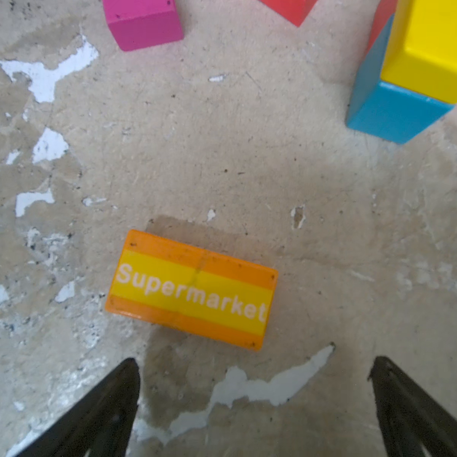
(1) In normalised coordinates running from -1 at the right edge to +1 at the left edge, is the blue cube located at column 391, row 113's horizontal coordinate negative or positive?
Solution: Negative
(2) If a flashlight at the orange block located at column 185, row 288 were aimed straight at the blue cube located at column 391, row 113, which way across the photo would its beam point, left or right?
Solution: Right
